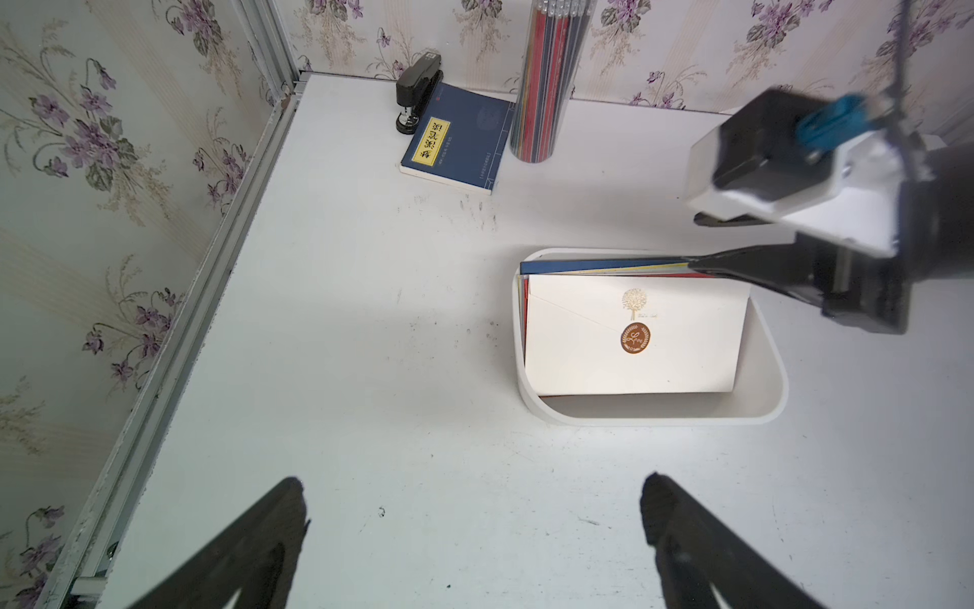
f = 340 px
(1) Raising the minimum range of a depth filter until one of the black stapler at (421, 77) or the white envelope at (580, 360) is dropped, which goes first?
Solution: the white envelope
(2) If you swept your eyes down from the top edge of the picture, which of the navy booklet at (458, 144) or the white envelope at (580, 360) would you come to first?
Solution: the navy booklet
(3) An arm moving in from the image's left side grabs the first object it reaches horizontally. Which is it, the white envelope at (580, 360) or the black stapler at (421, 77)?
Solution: the black stapler
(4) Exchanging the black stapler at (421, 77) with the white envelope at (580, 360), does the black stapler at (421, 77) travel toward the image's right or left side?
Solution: right
